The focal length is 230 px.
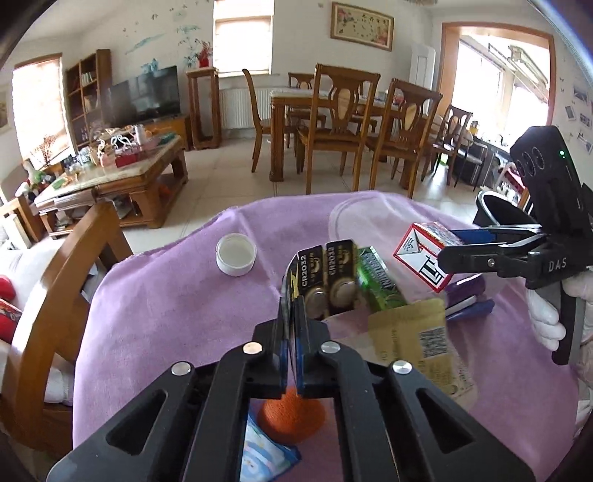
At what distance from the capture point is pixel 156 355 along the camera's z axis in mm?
137

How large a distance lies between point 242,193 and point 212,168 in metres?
0.682

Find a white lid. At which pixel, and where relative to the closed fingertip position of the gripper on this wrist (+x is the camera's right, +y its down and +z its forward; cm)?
(236, 255), offset (-4.8, -2.9, 7.1)

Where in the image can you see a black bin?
(500, 213)

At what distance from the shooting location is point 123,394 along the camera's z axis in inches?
4.20

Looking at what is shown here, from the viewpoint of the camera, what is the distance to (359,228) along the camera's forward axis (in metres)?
0.257

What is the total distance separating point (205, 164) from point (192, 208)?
91.7 centimetres

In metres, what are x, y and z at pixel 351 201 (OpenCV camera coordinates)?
(0.081, -0.063, 0.296)

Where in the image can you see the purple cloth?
(167,315)

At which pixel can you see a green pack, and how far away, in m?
(382, 286), 0.174 m

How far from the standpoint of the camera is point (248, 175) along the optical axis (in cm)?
204.8

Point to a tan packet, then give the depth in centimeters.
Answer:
(415, 337), 11.5 centimeters

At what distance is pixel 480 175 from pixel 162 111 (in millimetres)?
4535

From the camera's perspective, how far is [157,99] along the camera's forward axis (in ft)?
7.399

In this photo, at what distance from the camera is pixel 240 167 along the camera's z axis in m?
2.192

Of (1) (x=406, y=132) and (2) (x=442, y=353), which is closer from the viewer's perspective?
(2) (x=442, y=353)

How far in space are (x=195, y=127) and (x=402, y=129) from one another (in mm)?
2500

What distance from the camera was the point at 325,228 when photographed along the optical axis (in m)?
0.253

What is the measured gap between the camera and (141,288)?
178 millimetres

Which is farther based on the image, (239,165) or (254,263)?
(239,165)

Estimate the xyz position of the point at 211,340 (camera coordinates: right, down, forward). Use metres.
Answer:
(-0.059, 0.069, 0.154)

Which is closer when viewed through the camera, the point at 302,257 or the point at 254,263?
the point at 302,257

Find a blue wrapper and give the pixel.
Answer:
(259, 458)
